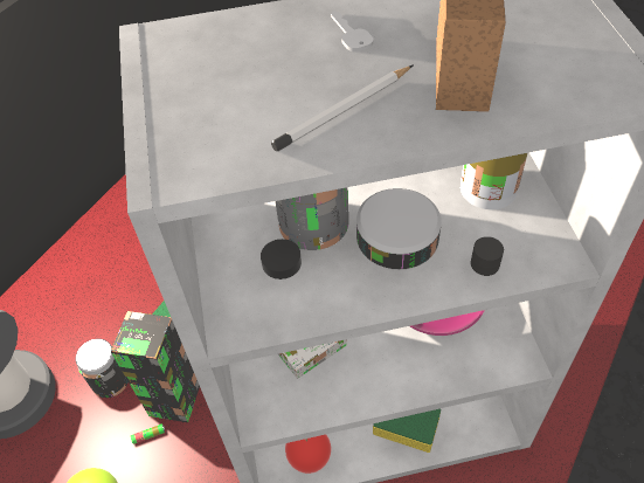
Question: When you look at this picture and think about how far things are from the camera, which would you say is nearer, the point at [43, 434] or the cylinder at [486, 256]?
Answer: the cylinder at [486, 256]

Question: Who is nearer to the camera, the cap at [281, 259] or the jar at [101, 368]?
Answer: the cap

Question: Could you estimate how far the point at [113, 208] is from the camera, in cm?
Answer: around 136.5 centimetres

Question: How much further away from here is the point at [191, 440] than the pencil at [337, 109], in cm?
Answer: around 55.5 centimetres

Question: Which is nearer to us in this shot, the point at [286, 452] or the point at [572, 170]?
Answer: the point at [572, 170]

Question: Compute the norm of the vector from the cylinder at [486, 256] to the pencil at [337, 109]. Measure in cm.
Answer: around 24.1 centimetres

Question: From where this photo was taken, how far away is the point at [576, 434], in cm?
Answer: around 104.4 centimetres

